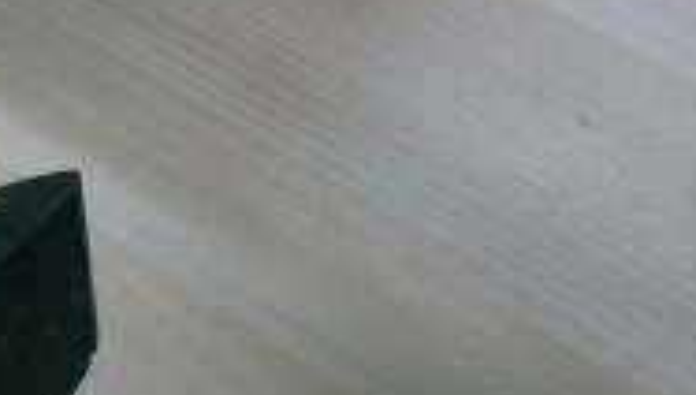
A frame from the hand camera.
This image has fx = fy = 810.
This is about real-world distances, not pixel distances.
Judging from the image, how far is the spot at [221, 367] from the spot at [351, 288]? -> They're about 2.6 centimetres apart.
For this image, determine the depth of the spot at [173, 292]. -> I'd say 14.8 centimetres.
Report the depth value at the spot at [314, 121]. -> Roughly 15.6 centimetres.
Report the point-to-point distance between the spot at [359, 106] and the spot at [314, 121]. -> About 0.9 centimetres, straight-line.
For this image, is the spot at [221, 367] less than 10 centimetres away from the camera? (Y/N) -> N
